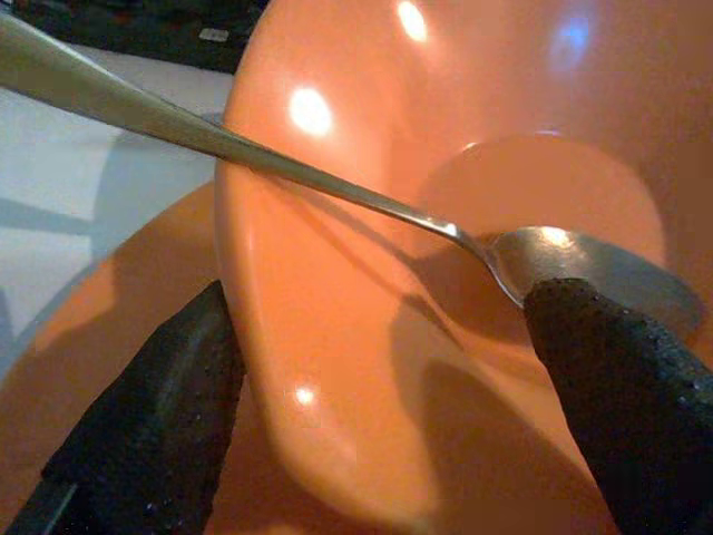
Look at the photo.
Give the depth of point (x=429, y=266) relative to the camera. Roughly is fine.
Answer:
12 centimetres from the camera.
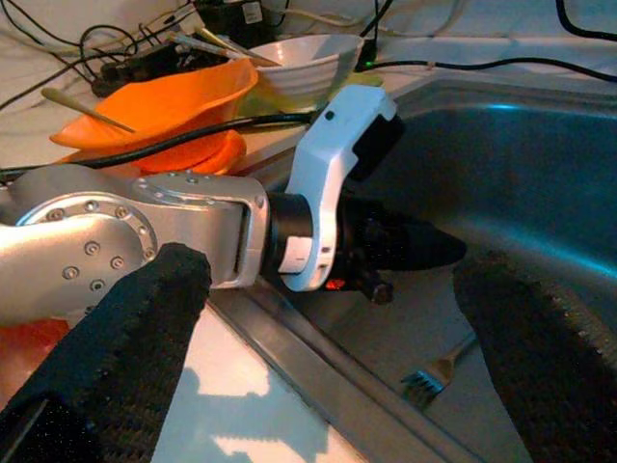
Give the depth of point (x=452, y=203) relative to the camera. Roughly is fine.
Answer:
47 centimetres from the camera.
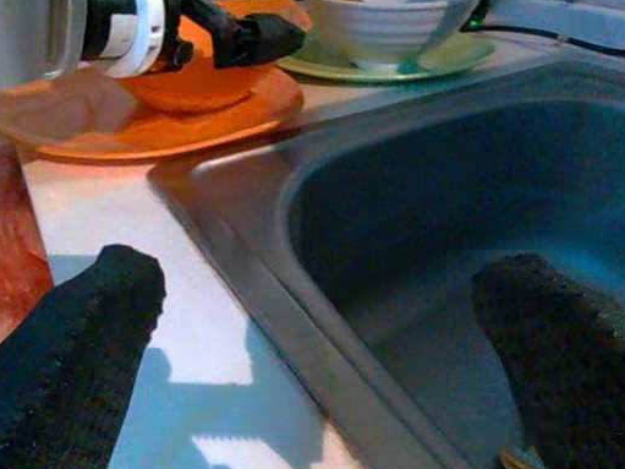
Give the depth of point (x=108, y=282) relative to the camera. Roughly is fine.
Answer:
8 centimetres from the camera.
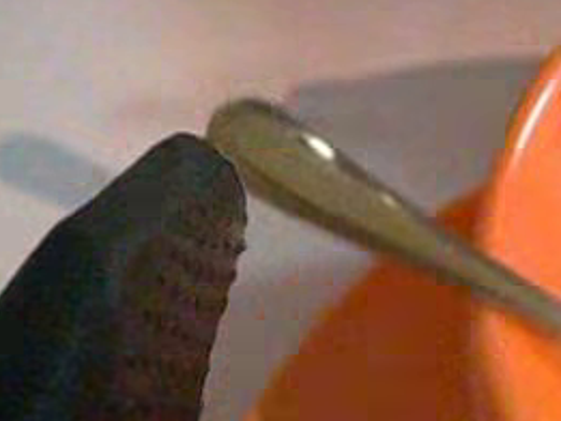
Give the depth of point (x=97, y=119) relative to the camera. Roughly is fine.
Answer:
29 centimetres from the camera.
